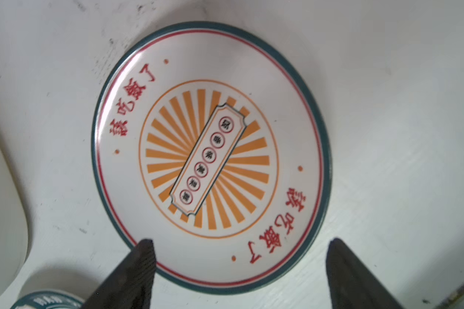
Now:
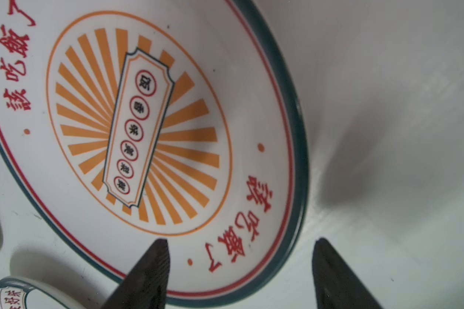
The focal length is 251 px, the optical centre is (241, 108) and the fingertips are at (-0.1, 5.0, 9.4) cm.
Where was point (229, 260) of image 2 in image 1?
[267, 252]
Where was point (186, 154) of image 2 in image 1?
[245, 173]
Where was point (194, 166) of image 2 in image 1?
[249, 182]
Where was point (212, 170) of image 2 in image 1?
[262, 185]
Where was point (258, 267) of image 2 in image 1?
[289, 254]
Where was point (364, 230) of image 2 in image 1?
[358, 229]
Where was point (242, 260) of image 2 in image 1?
[279, 250]
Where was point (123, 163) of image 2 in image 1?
[193, 179]
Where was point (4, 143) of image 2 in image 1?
[97, 158]
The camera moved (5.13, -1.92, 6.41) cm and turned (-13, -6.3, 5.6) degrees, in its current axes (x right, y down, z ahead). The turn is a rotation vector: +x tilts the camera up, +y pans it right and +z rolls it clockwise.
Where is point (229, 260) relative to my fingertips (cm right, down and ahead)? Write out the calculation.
In image 1: (267, 252)
Lens distortion: small
With the camera's turn undone = (267, 252) rotated by (13, 6.3, -5.6) degrees = (302, 182)
Parallax in y = 182 - 260 = -78 px
Pixels from centre = 182 - 108 = 74 px
Depth = (focal length * move down - pixels from centre * move ahead) / parallax = (251 * (-1.92) - 74 * 6.41) / (-78) = (-481.92 - 474.34) / (-78) = -956.26 / (-78) = 12.3 cm
Right of the camera ~ -0.6 cm
Down from the camera ~ 7.0 cm
Offset = (right, down, depth) - fingertips = (-0.6, 7.0, 12.3) - (-0.1, 5.0, 9.4) = (-0.5, 2.0, 2.9) cm
Would the fingertips close on that exact spot? no
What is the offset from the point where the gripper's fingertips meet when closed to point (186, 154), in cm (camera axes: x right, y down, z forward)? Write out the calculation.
In image 1: (245, 173)
Lens distortion: small
With the camera's turn undone = (245, 173) rotated by (13, 6.3, -5.6) degrees = (276, 113)
Parallax in x = 276 - 186 = 90 px
Pixels from centre = 276 - 241 = 35 px
Depth = (focal length * move right - pixels from centre * move ahead) / parallax = (251 * 5.13 - 35 * 6.41) / 90 = (1287.63 - 224.35) / 90 = 1063.28 / 90 = 11.8 cm
Right of the camera = (x - centre x) * depth / focal length = (186 - 241) * 11.8 / 251 = -2.6 cm
Down from the camera = (y - centre y) * depth / focal length = (154 - 108) * 11.8 / 251 = 2.2 cm
Offset = (right, down, depth) - fingertips = (-2.6, 2.2, 11.8) - (-0.1, 5.0, 9.4) = (-2.5, -2.8, 2.4) cm
Would the fingertips close on that exact spot? no
